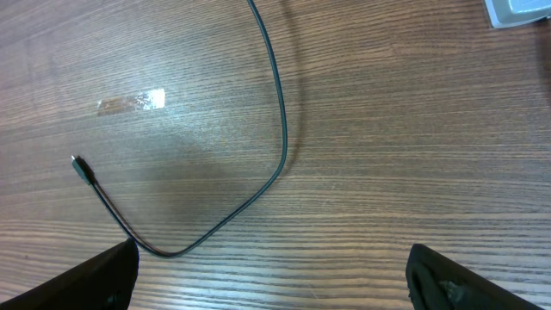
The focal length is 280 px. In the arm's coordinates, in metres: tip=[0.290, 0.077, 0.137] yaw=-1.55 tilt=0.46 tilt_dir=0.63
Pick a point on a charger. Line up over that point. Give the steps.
Charger: pixel (283, 129)
Spot straight below the gripper: (322, 186)
Offset right in the picture ≈ -0.034 m
Offset up in the picture ≈ 0.048 m
Picture right, in the arm's axes = (cos(yaw), sin(yaw)) = (cos(-1.55), sin(-1.55)) = (0.021, -1.000)
Picture up, in the arm's axes = (-sin(yaw), cos(yaw)) = (1.000, 0.021)
Move = offset right × picture right + offset up × picture up = -0.034 × (0.021, -1.000) + 0.048 × (1.000, 0.021) = (0.047, 0.035) m
Target = tip + move = (0.290, 0.077) + (0.047, 0.035) = (0.337, 0.112) m
Distance to move = √(0.047² + 0.035²) = 0.059 m
Lined up before the move (within 0.02 m)? 0.059 ≥ 0.02, so no
